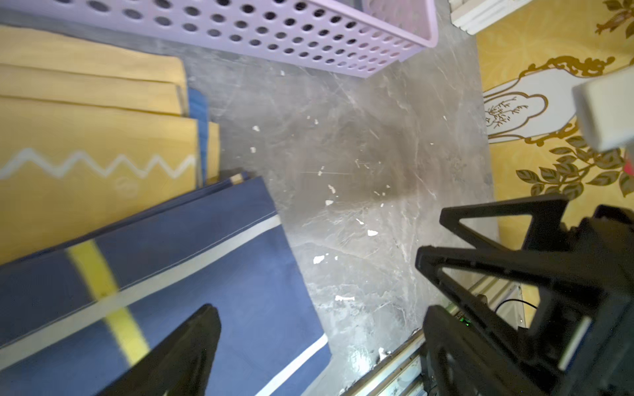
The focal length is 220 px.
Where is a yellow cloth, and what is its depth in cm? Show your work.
Position in the image: (133, 92)
Endpoints: (89, 104), (92, 75)
Apparent span = √((92 − 89)² + (104 − 75)²) = 29 px
True span ≈ 1.7 cm
Distance = focal length × true span ÷ apparent span = 220 × 1.7 ÷ 29 = 12.9 cm
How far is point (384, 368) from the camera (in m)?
0.256
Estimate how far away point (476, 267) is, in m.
0.122
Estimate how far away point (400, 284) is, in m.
0.286
